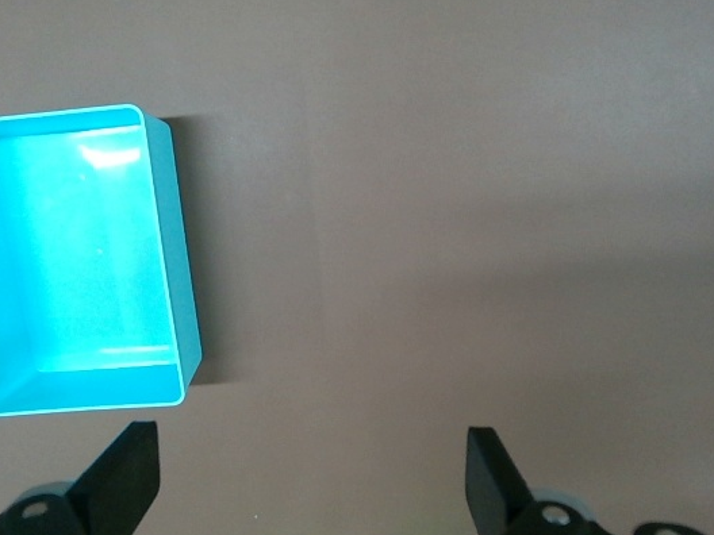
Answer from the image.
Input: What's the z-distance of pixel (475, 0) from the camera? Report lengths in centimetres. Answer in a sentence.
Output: From the lens, pixel (475, 0) is about 58.3cm away.
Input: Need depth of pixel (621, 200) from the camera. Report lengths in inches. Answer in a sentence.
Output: Pixel (621, 200) is at a depth of 24.7in.
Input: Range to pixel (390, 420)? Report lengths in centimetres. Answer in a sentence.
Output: The range from the camera to pixel (390, 420) is 68.5cm.
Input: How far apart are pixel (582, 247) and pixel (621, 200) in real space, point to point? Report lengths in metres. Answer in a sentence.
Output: The direct distance between pixel (582, 247) and pixel (621, 200) works out to 0.071m.
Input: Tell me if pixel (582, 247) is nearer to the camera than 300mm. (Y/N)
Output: N
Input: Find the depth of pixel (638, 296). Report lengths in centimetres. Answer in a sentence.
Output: Looking through the camera, pixel (638, 296) is about 65.1cm away.
